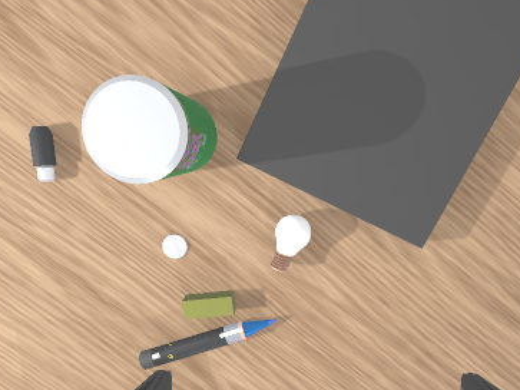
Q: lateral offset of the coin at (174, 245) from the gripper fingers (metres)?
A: 0.115 m to the left.
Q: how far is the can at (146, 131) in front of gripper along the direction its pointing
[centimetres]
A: 12.9 cm.
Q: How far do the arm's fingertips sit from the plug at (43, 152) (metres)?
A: 0.331 m.
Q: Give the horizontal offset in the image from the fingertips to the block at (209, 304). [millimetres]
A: 80 mm to the left.
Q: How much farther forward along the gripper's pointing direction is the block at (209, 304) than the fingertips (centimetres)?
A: 23.4 cm.
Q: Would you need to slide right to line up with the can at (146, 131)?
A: Nope.
